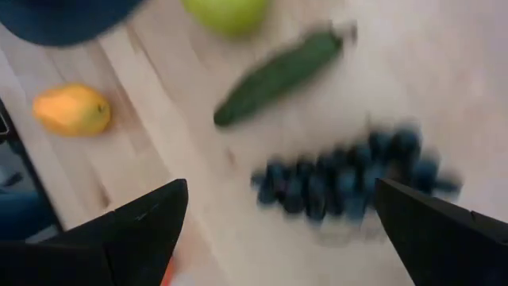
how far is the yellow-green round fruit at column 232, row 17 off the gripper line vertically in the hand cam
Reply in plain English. Aligning the fingers with the yellow-green round fruit at column 232, row 17, as seen in the wrist camera, takes a vertical move of 3.1 inches up.
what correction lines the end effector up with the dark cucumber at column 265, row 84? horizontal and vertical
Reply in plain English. You point straight at the dark cucumber at column 265, row 84 after moving 0.1 inches left and 1.1 inches up.
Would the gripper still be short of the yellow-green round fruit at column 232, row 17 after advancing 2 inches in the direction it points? Yes.
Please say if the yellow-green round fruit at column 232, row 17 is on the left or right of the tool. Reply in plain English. Relative to my fingers, the yellow-green round fruit at column 232, row 17 is on my left.
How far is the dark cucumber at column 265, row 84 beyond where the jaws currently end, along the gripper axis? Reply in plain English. Looking down the gripper's axis, the fingertips are behind the dark cucumber at column 265, row 84 by 4.6 inches.
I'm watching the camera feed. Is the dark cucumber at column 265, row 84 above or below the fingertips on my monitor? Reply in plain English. The dark cucumber at column 265, row 84 appears above the fingertips in the photo.
